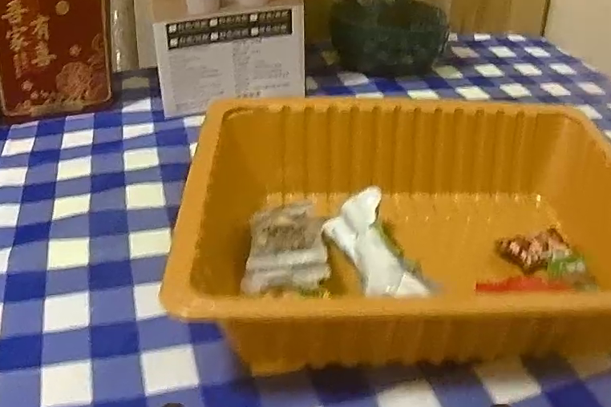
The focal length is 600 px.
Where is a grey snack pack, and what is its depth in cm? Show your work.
Position in the image: (285, 247)
Edge pixels: (249, 248), (327, 246)
Size in the image = sqrt((327 - 249)^2 + (248 - 246)^2) = 78 px
True size ≈ 4.3 cm
Distance from the camera = focal length * true size / size in the image = 600 * 4.3 / 78 = 33.1 cm
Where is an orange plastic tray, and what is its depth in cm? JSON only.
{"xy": [434, 147], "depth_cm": 41.4}
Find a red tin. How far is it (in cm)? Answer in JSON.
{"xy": [46, 30], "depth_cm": 44.6}
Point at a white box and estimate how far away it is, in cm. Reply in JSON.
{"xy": [230, 2], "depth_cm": 46.4}
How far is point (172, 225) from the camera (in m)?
0.39
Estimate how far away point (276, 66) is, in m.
0.52
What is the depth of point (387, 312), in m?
0.24
